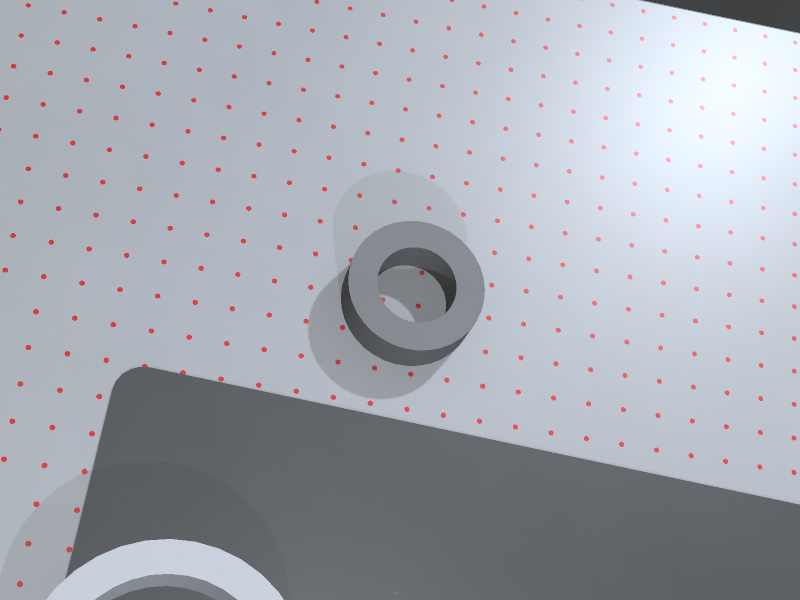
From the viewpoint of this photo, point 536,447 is 58.5 centimeters away.
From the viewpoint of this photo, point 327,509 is 55.8 centimeters away.
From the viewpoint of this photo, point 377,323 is 57.0 centimeters away.
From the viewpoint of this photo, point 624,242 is 62.6 centimeters away.
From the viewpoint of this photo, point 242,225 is 59.5 centimeters away.
